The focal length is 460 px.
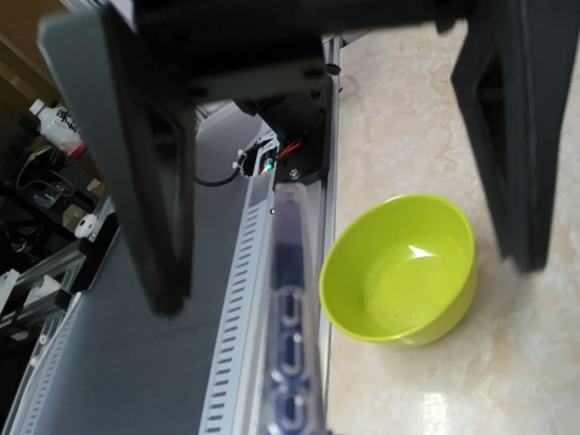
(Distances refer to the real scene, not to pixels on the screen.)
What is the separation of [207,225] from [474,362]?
0.386 meters

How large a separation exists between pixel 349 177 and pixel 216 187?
0.229m

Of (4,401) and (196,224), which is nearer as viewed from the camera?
(196,224)

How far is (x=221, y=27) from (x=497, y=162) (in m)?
0.091

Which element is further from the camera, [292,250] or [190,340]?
[190,340]

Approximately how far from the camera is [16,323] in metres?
0.796

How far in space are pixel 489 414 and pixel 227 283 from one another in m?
0.299

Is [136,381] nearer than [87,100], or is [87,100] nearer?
[87,100]

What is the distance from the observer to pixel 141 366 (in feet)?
1.596

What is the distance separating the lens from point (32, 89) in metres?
5.120

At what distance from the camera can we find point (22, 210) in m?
3.354

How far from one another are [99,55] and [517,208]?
107 mm

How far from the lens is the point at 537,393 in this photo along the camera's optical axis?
236 mm

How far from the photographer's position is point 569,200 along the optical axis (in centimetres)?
29.4

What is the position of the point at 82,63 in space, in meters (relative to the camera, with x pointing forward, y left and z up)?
(0.099, 0.047, 0.036)

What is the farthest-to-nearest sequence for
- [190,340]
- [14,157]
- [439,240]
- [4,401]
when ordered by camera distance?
[14,157], [4,401], [190,340], [439,240]

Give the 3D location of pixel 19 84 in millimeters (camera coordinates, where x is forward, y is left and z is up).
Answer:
(5091, 3265, 1632)

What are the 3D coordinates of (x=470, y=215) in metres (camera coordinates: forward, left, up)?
(0.343, -0.143, 0.002)

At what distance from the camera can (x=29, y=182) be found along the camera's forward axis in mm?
3144

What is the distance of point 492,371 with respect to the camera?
262mm

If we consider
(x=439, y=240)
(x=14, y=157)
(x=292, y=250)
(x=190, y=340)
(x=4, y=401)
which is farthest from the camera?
(x=14, y=157)

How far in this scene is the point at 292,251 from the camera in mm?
119

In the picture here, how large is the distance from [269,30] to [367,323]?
23.6 centimetres
